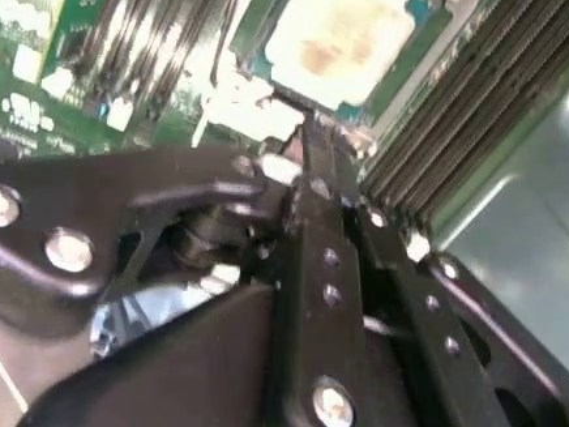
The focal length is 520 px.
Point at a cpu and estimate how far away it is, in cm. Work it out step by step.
Position in the image: (337, 20)
Edge pixels: (289, 1), (389, 66)
Apparent size = sqrt((389 - 289)^2 + (66 - 1)^2) = 119 px
Actual size: about 4.3 cm
Depth = focal length * actual size / apparent size = 520 * 4.3 / 119 = 18.8 cm
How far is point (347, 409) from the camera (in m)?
0.063
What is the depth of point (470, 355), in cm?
8.5
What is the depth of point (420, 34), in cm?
18.8
